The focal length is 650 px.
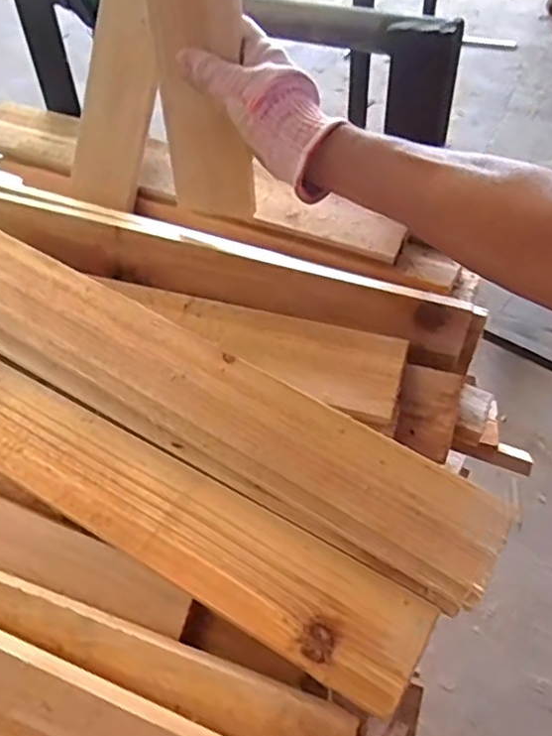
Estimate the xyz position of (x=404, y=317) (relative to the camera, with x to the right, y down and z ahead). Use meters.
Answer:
(0.110, -0.043, 0.550)

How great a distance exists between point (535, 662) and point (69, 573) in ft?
5.148

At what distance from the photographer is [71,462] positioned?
1.590 feet

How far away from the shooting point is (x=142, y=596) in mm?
455

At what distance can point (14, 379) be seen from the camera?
528 millimetres

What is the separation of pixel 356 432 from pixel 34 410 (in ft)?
0.822

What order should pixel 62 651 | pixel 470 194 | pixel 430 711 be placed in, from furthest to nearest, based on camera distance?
pixel 430 711 > pixel 62 651 > pixel 470 194

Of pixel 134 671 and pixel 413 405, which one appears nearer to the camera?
pixel 134 671

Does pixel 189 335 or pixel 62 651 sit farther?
pixel 189 335

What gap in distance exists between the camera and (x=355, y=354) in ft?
1.717

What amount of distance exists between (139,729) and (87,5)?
620 millimetres

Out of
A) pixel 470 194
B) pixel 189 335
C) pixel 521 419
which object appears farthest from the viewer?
pixel 521 419

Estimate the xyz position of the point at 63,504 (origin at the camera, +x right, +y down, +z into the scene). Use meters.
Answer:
(-0.150, 0.096, 0.469)

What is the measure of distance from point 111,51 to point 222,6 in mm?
186

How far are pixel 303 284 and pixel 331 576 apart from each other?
0.246 m

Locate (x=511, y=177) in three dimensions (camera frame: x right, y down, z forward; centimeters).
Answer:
(14.2, -11.5, 38.2)

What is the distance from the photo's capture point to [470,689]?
1652 millimetres

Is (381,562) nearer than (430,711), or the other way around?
(381,562)

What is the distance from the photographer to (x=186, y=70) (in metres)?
0.486

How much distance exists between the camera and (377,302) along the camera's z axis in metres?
0.550

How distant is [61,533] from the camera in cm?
47.2

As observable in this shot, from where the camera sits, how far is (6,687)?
1.402ft

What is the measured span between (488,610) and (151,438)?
1552 millimetres
